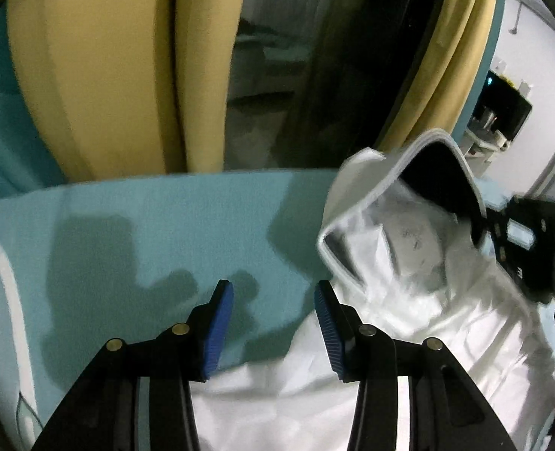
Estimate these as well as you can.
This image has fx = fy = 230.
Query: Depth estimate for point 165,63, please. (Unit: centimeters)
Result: Roughly 18.4 centimeters.
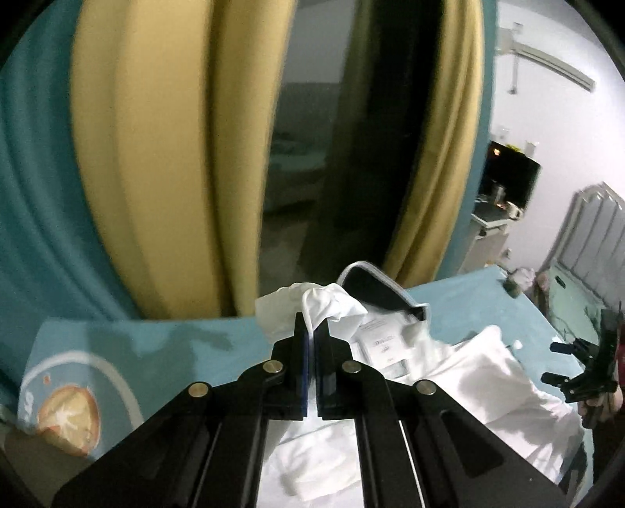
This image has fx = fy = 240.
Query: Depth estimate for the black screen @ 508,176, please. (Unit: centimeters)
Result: Roughly 119.8 centimeters.
